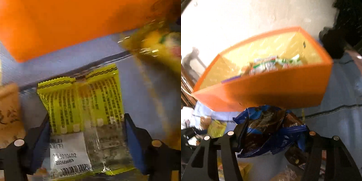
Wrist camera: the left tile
Is the surface at [175, 153] further away from the camera than the yellow snack packet near [84, 104]? Answer in JSON.
Answer: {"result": false}
Is the surface at [28, 112] further away from the camera than the yellow cake packet near [173, 50]? Answer in JSON.
Answer: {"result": false}
Is the surface at [5, 112] further away from the camera than the surface at [175, 75]? Answer in JSON.
Answer: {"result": false}
